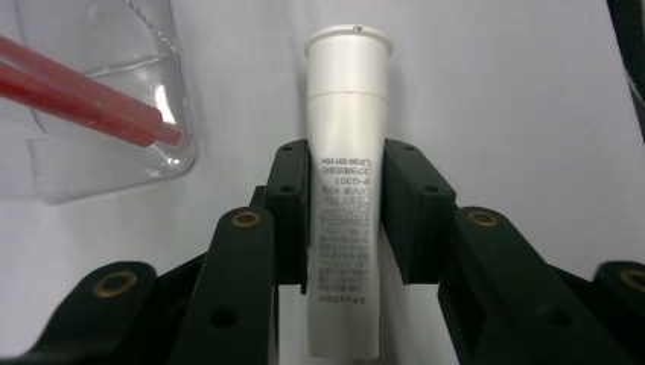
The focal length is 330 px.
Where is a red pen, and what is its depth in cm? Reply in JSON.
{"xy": [41, 84], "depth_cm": 7.6}
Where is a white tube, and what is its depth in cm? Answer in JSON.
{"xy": [347, 49], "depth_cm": 8.2}
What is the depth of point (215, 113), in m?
0.117
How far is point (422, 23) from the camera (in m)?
0.115
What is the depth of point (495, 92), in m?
0.111
